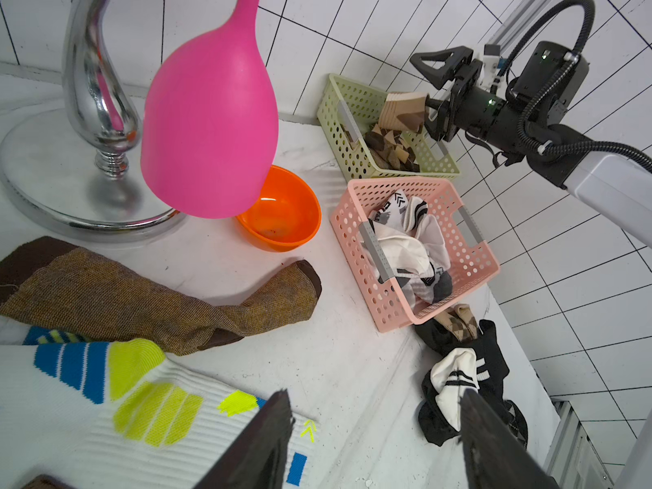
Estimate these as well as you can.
### A person stands in front of the camera, facing it. Which of their hands, left or right, is farther from the brown sock near x=131, y=292?
Left

### The arm must reach the brown sock near x=131, y=292, starting from the tan striped sock near x=404, y=111; which direction across the image is that, left or right?
Left

### With y pointing up, when moving the mouse from the tan striped sock near x=404, y=111 to the brown sock near x=131, y=292, is the vertical offset negative or positive?
Negative

